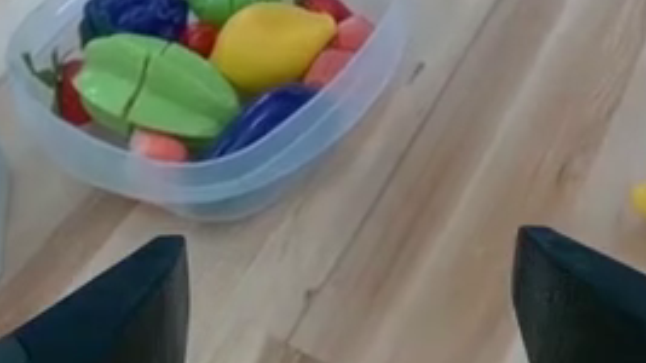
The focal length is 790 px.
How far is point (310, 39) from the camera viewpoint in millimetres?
360

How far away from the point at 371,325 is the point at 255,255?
0.060 m

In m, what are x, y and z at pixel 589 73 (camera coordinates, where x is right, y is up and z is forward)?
(0.127, 0.052, 0.380)

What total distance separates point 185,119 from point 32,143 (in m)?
0.099

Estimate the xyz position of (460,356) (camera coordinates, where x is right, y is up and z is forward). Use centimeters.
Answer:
(5.1, -6.5, 30.0)

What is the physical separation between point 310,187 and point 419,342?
8.9cm

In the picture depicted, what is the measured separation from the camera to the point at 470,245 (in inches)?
12.97

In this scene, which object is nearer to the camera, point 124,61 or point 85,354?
point 85,354

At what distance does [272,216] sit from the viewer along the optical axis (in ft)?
1.146

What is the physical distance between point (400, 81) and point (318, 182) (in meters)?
0.073

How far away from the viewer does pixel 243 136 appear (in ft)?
1.093

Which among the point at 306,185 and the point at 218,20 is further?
the point at 218,20

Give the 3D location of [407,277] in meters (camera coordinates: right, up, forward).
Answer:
(0.034, -0.038, 0.324)

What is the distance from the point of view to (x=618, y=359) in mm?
82

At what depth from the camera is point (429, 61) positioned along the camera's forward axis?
1.305ft

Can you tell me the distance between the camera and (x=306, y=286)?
32.6cm

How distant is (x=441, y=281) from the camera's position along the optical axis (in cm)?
32.0

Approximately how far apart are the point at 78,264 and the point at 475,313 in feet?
0.561

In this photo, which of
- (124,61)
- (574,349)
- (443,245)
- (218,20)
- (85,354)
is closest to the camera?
(85,354)

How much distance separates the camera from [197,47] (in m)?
0.384

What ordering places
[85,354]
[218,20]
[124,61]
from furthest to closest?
[218,20] → [124,61] → [85,354]

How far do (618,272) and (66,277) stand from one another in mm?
291
